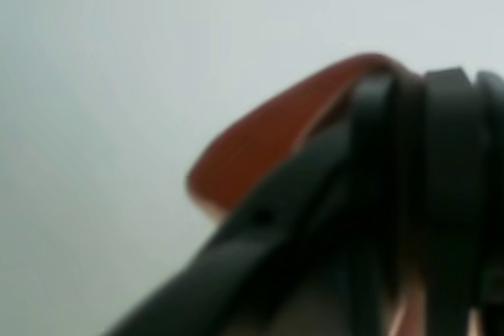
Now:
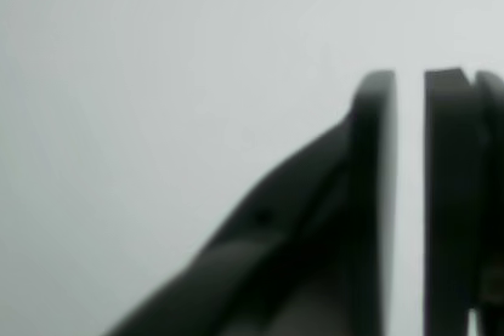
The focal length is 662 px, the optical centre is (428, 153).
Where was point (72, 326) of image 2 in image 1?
[68, 314]
